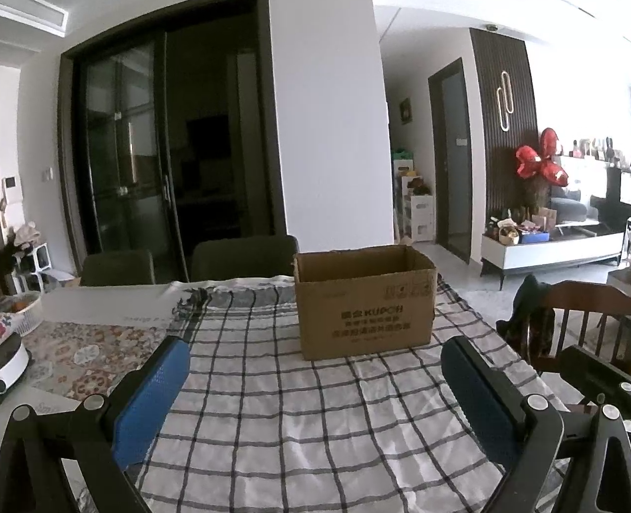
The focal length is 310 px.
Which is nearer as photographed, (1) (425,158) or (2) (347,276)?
(2) (347,276)

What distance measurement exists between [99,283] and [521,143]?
320.1 cm

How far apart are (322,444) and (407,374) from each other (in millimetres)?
185

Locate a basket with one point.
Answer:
(24, 309)

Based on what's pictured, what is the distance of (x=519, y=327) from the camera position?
0.56 meters

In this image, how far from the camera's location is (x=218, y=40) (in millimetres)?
1480

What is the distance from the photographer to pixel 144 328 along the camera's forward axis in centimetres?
64.1

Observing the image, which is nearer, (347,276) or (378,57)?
(347,276)

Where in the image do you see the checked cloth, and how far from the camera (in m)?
[299, 435], 0.347 m

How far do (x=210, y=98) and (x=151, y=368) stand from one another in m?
1.90

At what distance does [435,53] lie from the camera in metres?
2.63

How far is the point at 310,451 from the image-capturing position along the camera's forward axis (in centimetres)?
32.0

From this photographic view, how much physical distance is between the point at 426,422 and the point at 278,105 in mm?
1552

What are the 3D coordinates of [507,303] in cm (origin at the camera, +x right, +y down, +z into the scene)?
(147.2, 36.3, 199.3)

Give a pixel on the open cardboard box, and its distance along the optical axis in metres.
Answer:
(365, 306), 0.477 metres

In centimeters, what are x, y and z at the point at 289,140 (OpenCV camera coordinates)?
(-13.8, -61.0, 152.3)

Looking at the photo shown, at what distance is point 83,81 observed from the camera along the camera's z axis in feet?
4.60

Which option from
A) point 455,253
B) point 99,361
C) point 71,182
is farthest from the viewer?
point 455,253

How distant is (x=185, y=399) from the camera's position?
1.357 feet

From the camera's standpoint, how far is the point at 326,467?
0.29 meters
